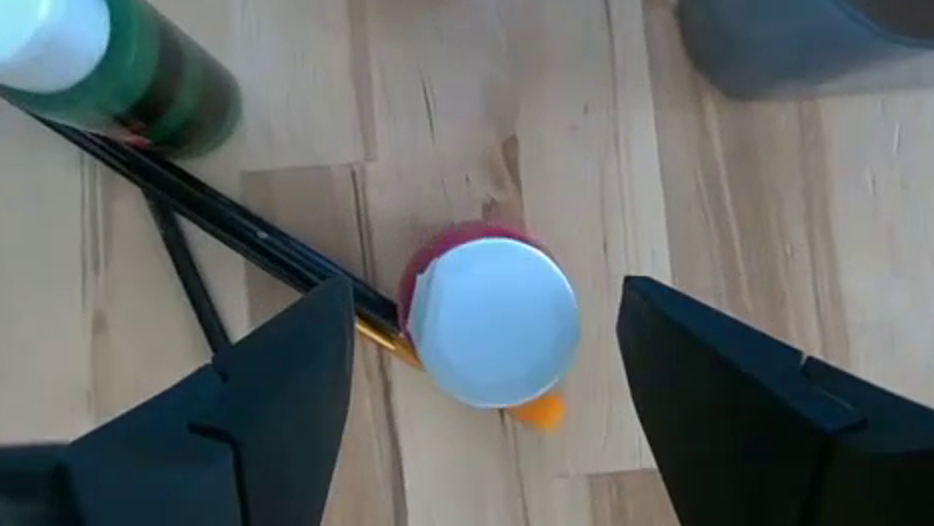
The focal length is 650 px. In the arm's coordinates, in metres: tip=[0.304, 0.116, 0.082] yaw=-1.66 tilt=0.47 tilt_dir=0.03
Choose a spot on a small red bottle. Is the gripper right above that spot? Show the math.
Small red bottle: at (487, 315)
Where the gripper would land: (497, 297)
Offset right in the picture ≈ -0.003 m
Offset up in the picture ≈ -0.002 m
Picture right, in the arm's axes = (cos(yaw), sin(yaw)) = (cos(-1.66), sin(-1.66)) = (-0.089, -0.996)
Picture up, in the arm's axes = (-sin(yaw), cos(yaw)) = (0.996, -0.089)
Move = offset right · picture right + offset up · picture up = -0.003 · (-0.089, -0.996) + (-0.002) · (0.996, -0.089) = (-0.002, 0.003) m
Target = tip + move = (0.304, 0.116) + (-0.002, 0.003) = (0.302, 0.119) m
Distance to move = √((-0.002)² + 0.003²) = 0.004 m
Lined up (within 0.02 m)? 0.004 < 0.02, so yes
